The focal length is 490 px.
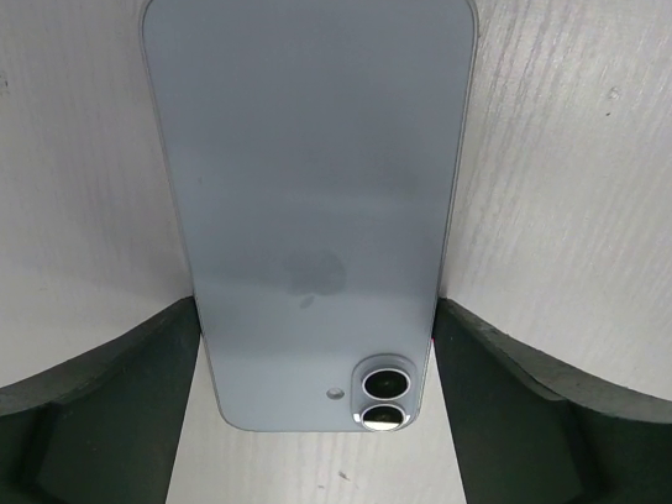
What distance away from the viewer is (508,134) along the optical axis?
0.390 feet

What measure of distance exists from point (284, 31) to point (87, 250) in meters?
0.09

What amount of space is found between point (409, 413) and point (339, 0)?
0.13 metres

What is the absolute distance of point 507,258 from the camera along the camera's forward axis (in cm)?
14.1

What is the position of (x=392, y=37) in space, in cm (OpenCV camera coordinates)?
(1.2, -4.6, 10.3)

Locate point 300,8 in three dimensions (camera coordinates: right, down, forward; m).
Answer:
(-0.007, -0.050, 0.100)

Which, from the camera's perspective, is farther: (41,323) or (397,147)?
(41,323)

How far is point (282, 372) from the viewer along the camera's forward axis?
6.51 inches

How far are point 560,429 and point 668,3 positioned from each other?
9.2 centimetres

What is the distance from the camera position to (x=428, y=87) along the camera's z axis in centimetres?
10.9

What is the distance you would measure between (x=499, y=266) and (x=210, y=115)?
0.09m

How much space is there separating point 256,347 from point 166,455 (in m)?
0.05

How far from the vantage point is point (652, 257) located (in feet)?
0.46

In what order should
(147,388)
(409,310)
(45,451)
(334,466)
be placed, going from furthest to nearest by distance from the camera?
(334,466)
(409,310)
(147,388)
(45,451)

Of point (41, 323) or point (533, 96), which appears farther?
point (41, 323)

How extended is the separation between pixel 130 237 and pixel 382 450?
129 mm

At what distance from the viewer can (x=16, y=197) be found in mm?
128

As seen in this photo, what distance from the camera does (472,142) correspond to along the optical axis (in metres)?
0.12

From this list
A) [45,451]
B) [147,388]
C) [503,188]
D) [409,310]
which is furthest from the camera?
[409,310]

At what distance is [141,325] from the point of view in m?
0.12

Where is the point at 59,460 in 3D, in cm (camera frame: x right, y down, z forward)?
(-4.0, 3.0, 6.8)

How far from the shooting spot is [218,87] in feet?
0.36

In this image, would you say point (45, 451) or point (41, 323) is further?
point (41, 323)
